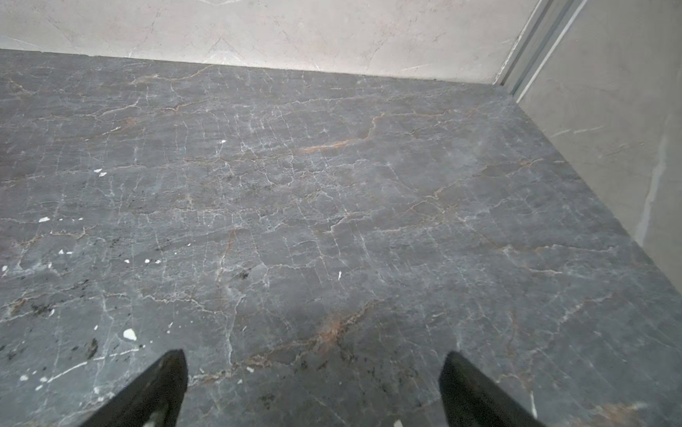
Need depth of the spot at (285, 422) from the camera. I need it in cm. 14
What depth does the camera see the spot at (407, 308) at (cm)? 18
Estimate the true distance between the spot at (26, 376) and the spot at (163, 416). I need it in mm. 129
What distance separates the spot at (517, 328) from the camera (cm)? 19
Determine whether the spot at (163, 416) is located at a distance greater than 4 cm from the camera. Yes
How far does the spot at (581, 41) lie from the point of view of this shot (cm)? 36
